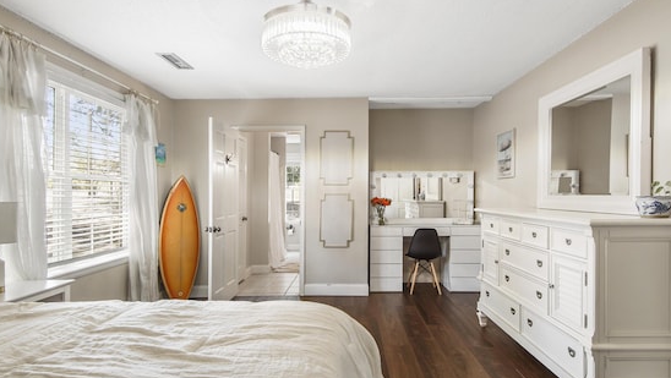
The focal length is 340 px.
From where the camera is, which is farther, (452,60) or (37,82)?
(452,60)

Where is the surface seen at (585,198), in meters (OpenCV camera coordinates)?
(1.85, 0.07, 2.49)

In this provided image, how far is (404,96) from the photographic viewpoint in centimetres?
425

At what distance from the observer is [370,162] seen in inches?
196

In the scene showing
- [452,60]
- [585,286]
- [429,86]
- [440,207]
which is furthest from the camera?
[440,207]

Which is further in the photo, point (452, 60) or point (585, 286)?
point (452, 60)

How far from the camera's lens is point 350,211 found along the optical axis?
14.5 feet

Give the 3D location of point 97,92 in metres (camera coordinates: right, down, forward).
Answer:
(-2.19, -0.89, 3.26)

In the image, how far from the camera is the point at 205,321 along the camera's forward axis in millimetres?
1452

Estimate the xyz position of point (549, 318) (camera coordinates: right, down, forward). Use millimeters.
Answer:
(1415, 859, 2223)

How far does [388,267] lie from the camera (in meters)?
4.46

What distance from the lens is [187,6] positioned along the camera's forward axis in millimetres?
2305

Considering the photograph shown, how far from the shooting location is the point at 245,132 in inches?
203

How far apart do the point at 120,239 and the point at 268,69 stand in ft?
7.62

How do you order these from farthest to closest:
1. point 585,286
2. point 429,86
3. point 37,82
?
point 429,86 → point 37,82 → point 585,286

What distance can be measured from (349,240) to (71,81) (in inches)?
126

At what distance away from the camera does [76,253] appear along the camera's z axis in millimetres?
3092

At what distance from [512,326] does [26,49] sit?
163 inches

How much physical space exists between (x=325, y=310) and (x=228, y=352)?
0.53 m

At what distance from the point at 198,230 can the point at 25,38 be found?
249 centimetres

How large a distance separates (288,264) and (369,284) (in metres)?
2.27

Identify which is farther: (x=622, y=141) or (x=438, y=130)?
(x=438, y=130)

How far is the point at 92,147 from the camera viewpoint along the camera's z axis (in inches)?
127
